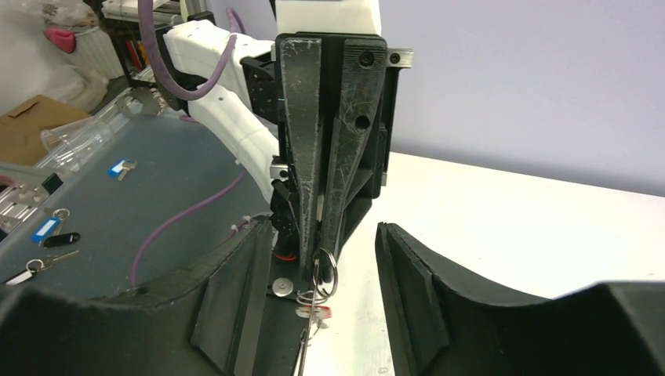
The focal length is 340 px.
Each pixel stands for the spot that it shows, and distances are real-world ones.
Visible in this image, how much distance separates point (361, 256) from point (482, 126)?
348 mm

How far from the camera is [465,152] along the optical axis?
69.9 centimetres

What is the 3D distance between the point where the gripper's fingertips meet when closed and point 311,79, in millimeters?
78

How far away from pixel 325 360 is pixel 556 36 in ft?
1.885

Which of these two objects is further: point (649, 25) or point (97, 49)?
point (97, 49)

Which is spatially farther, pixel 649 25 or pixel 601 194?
pixel 601 194

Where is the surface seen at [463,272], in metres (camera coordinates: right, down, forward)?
(0.035, 0.023, 0.089)

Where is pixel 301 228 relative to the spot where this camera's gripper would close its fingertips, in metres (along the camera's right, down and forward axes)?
(-0.011, 0.002, 0.018)

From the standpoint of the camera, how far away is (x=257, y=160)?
45.6 centimetres

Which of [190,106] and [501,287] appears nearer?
[501,287]

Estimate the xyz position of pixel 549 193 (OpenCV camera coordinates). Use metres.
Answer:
(0.424, 0.011, 0.652)

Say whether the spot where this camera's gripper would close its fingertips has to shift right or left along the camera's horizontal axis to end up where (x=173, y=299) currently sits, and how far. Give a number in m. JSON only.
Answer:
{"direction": "left", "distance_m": 0.027}

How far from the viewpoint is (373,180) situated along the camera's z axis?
0.214 metres

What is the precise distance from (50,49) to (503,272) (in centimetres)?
285.6

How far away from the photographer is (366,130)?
0.175 meters

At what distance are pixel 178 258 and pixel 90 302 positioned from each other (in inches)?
20.97

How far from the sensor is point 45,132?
61.6cm

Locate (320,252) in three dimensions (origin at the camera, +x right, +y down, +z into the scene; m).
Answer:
(-0.005, 0.031, 0.163)

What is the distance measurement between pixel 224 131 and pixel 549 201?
23.36 inches

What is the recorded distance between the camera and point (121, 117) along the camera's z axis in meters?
0.758

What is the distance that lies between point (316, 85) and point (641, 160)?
738mm

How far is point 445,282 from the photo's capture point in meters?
0.081

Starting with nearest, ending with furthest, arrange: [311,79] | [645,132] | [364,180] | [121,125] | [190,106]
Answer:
[311,79] < [364,180] < [190,106] < [645,132] < [121,125]

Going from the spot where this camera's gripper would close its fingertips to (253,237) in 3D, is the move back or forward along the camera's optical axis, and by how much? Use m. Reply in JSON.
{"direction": "back", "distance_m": 0.029}

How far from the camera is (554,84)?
0.562m

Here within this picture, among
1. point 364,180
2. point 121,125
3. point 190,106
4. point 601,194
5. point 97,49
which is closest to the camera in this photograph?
point 364,180

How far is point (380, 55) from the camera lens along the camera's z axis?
0.171 metres
